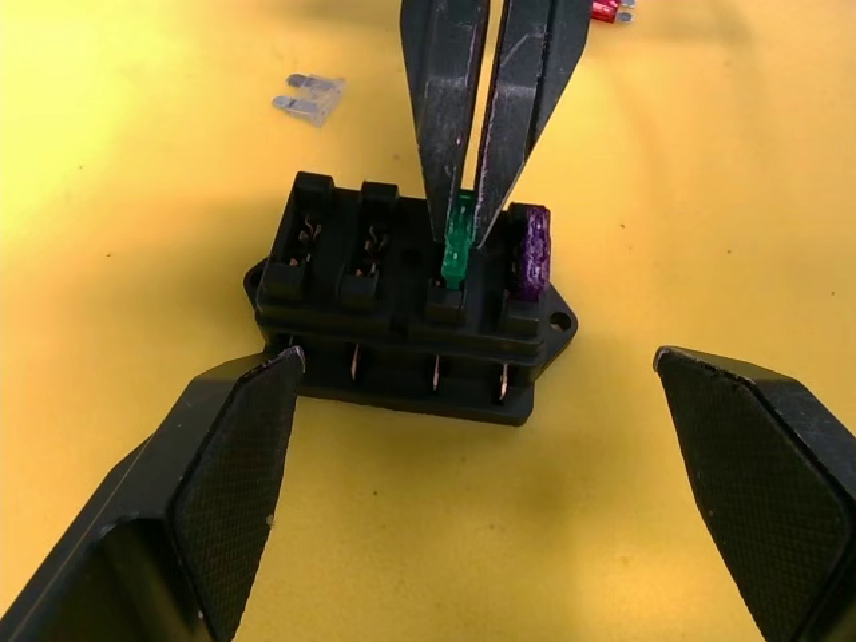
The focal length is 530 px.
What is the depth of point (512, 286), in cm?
11.1
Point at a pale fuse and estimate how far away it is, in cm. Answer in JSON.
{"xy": [310, 99], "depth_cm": 17.0}
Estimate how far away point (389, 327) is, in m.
0.11
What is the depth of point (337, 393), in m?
0.12
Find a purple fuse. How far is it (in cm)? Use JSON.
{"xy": [531, 252], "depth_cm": 10.8}
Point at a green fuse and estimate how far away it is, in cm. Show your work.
Pixel: (458, 249)
Opposite edges: (452, 289), (466, 190)
Span in the image = √((466 - 452)² + (289 - 190)²) = 100 px
True span ≈ 2.1 cm
Distance = focal length · true span / span in the image = 530 · 2.1 / 100 = 11.1 cm
